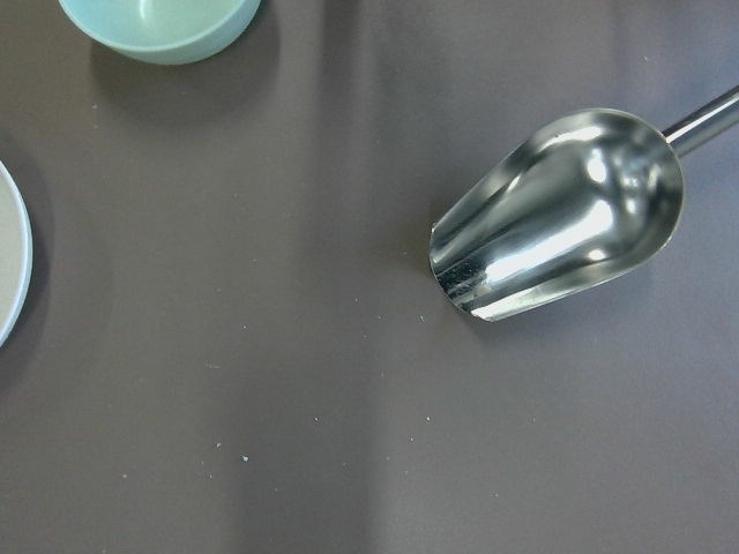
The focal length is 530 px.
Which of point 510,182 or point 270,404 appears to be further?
point 270,404

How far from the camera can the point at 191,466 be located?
34.4 cm

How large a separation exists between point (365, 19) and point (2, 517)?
41.2 centimetres

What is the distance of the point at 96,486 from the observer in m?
0.347

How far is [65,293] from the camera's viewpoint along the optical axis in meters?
0.361

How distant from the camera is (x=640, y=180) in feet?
0.874

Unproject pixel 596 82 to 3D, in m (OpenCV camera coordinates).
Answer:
(0.148, -0.127, 0.350)

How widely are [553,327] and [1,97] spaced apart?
413 mm

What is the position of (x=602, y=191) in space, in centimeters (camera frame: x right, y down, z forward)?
(11.8, -4.3, 27.2)

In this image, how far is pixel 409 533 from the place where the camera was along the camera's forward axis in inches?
13.04

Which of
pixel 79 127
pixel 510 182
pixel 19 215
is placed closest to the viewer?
pixel 510 182

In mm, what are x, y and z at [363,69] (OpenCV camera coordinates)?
(-5, -139, 362)

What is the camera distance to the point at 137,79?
37.3cm

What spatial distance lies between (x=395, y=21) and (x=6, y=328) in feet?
1.077

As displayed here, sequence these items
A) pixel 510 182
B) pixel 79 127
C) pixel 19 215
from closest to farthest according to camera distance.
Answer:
pixel 510 182
pixel 19 215
pixel 79 127

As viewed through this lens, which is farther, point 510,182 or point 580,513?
point 580,513

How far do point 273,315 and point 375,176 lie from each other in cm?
11.4

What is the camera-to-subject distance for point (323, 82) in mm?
363

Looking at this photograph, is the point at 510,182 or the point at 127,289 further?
the point at 127,289

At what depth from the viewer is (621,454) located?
0.327 metres

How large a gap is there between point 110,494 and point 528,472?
0.268 m

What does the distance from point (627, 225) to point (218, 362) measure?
257mm

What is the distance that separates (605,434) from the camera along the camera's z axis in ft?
1.079
